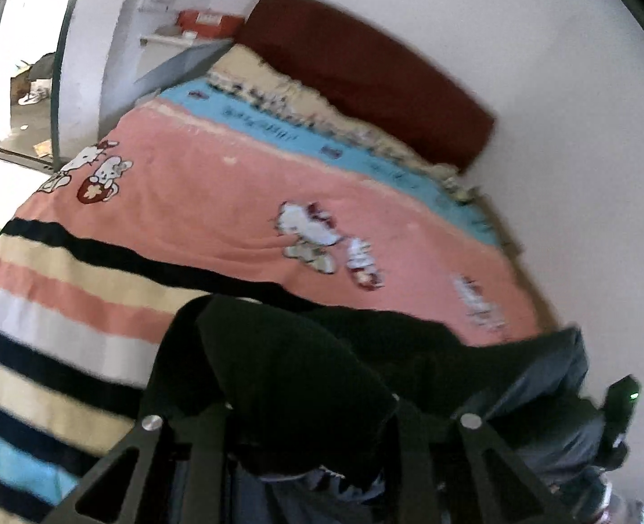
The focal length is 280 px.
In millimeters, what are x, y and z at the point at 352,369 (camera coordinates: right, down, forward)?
(10, 35, 85)

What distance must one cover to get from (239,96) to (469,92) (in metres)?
1.218

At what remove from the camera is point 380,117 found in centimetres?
122.8

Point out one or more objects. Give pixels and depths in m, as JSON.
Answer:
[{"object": "dark navy padded jacket", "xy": [313, 369], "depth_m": 0.083}, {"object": "dark red headboard", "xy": [372, 71], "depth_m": 1.076}]

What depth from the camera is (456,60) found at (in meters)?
1.072

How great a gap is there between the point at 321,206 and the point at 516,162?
4.044ft

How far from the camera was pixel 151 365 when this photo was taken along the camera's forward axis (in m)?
0.230

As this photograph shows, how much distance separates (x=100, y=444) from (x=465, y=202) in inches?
57.72

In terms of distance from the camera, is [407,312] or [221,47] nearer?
[407,312]

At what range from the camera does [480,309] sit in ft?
2.306

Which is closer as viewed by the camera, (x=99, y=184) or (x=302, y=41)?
(x=99, y=184)

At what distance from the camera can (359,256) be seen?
0.569 meters

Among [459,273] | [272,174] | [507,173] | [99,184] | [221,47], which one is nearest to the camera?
[99,184]

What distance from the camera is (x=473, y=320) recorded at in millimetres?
646

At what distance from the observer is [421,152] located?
1358 mm

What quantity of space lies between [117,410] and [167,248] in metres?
0.222

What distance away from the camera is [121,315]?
0.802 feet

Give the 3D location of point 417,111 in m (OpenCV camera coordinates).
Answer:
(0.490, -0.769, 1.206)
